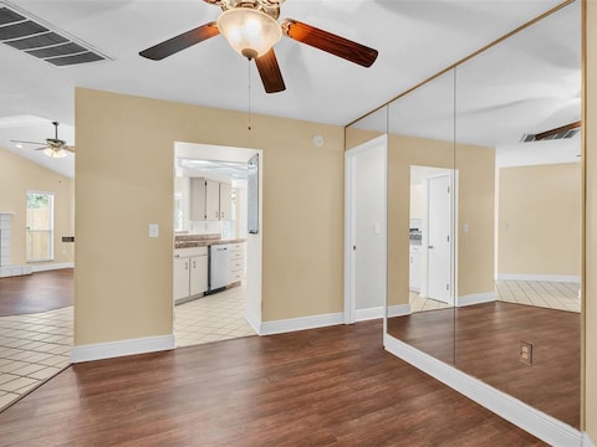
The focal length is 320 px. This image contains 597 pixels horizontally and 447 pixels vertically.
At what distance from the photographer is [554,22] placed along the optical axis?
173 cm

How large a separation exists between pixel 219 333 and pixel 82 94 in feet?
9.35

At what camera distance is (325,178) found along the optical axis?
4.13 m

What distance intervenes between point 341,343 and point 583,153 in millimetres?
2785

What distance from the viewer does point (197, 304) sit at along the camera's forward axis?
5.39 m

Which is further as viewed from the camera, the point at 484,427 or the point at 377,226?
the point at 377,226

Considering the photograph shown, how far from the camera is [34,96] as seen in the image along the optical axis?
141 inches

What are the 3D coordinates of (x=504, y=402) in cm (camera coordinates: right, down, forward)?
(139, 121, 200)

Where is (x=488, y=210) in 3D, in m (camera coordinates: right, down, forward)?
(1.38, -0.10, 2.17)

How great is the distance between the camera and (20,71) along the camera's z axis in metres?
3.03

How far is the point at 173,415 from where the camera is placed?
2321 millimetres

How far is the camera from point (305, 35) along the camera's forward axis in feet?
5.41

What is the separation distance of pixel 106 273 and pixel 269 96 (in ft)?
7.82

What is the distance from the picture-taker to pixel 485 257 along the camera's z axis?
2175mm

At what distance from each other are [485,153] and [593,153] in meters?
0.76

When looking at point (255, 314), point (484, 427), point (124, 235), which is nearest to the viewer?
point (484, 427)

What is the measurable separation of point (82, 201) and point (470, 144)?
11.7 ft

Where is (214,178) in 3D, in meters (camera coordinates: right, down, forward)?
(-1.80, -1.01, 7.44)

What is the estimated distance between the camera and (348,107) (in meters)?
3.48

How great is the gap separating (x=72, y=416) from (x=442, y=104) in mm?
3602

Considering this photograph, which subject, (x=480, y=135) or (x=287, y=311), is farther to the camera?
(x=287, y=311)

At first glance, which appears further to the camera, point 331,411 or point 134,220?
point 134,220

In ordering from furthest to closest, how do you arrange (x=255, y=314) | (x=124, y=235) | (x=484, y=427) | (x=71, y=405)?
(x=255, y=314)
(x=124, y=235)
(x=71, y=405)
(x=484, y=427)
